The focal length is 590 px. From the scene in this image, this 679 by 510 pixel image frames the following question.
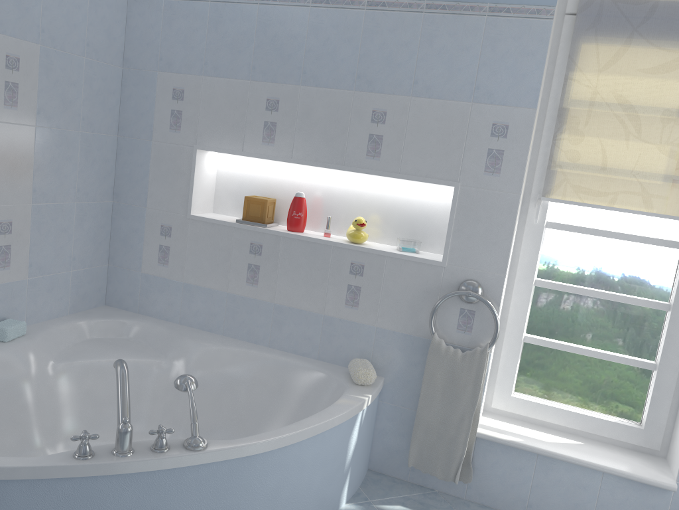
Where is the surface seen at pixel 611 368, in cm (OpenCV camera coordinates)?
(115, 48, 249)

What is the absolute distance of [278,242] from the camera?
8.95ft

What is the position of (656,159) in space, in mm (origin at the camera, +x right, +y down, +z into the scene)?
(1249, -378, 2320)

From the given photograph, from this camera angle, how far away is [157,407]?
2.65 m

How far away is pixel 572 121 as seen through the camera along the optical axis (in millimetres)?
2407

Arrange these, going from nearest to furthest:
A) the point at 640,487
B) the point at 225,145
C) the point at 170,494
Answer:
the point at 170,494 < the point at 640,487 < the point at 225,145

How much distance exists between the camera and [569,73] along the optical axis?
2.39 metres

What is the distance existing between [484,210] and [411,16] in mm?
849

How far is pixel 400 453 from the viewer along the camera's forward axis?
104 inches

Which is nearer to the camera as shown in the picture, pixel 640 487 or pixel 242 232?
pixel 640 487

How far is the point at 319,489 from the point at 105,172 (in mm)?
1845

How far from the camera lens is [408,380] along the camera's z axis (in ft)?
8.48

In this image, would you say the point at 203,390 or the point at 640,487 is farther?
the point at 203,390

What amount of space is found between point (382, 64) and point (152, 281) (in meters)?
1.56

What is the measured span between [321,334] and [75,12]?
1.79 meters

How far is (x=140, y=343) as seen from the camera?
2.87 meters

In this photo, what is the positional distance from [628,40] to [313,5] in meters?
1.29

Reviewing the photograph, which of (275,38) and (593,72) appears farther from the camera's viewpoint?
(275,38)

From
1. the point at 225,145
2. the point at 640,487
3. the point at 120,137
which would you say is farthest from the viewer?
the point at 120,137

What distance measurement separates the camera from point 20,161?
2.46m

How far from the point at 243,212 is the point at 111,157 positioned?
2.50ft

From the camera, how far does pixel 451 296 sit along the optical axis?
2.43 m

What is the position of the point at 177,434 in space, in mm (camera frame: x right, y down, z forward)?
(-719, 795, 2606)
